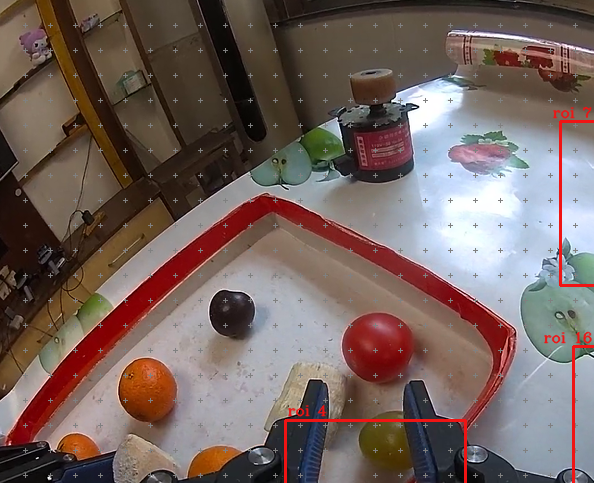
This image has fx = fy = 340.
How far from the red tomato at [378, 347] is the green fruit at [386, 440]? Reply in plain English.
4.0 cm or so.
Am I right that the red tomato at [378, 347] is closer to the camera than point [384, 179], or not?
yes
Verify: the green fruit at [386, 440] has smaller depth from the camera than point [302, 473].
no
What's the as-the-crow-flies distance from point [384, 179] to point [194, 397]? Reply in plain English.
Best guess: 21.9 cm.
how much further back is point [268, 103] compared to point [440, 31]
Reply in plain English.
69.7 cm farther.
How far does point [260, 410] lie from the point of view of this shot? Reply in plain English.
I'd say 16.0 cm.
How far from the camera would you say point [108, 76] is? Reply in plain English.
I'd say 154.7 cm.
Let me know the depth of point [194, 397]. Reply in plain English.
About 17.9 cm from the camera.
